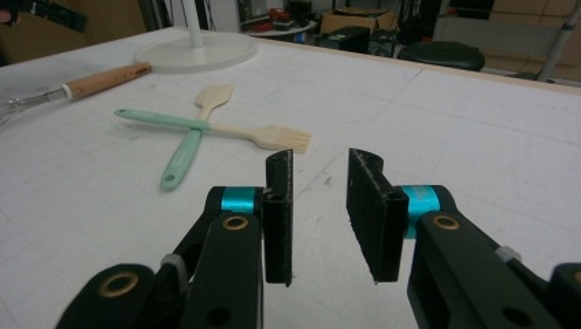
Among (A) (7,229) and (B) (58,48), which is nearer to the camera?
(A) (7,229)

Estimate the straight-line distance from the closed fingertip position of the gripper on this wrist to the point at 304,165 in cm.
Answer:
13.7

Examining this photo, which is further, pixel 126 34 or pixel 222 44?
pixel 126 34

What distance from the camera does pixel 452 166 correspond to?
241 mm

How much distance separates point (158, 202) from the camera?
218 millimetres

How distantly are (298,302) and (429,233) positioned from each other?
0.364ft

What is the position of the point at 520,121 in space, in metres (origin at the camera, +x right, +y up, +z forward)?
(0.229, 0.042, 0.296)

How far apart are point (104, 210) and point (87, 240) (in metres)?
0.03

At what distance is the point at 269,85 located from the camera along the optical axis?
15.42 inches

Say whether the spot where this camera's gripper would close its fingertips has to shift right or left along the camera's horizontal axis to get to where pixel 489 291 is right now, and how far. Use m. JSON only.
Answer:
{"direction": "right", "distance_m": 0.024}

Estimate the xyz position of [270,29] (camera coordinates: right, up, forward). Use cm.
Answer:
(-19.7, 129.9, 287.5)

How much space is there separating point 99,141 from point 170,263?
0.928 ft

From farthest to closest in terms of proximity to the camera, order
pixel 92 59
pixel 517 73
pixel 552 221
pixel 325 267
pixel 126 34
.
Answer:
pixel 517 73 → pixel 126 34 → pixel 92 59 → pixel 552 221 → pixel 325 267

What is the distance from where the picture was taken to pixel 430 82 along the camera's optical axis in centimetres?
38.2

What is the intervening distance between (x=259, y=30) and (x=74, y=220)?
295.3 centimetres

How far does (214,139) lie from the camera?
0.29 m

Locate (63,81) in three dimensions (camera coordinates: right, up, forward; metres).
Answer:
(-0.335, 0.121, 0.436)

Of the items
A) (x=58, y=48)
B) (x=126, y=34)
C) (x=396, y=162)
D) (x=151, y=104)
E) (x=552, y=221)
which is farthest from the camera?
(x=126, y=34)

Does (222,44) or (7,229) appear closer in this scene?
(7,229)

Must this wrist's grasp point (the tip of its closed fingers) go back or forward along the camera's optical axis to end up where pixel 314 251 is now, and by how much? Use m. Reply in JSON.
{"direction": "forward", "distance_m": 0.067}

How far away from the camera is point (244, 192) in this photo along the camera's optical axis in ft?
0.28

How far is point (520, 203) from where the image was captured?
0.674 ft

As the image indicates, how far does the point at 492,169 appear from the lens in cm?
23.7

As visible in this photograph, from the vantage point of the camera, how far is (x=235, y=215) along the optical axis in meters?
0.07

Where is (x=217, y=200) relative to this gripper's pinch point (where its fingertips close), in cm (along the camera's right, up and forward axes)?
(-2.9, -0.4, -3.0)

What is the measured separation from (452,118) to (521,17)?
1964 mm

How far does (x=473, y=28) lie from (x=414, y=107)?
173.0 cm
